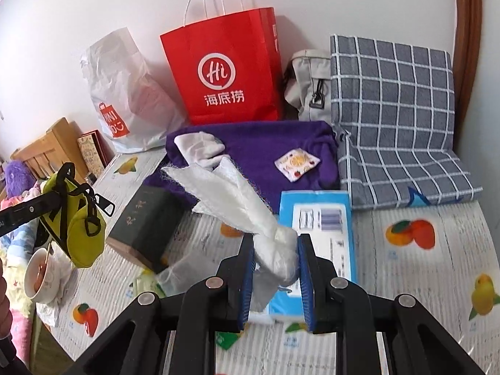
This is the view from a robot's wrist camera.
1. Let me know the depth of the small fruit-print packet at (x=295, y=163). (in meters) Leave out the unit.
0.395
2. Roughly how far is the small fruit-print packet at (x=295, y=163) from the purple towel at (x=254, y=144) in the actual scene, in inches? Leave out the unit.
4.4
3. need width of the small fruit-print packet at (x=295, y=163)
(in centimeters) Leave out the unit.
6.0
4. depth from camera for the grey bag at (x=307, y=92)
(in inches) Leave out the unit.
17.6
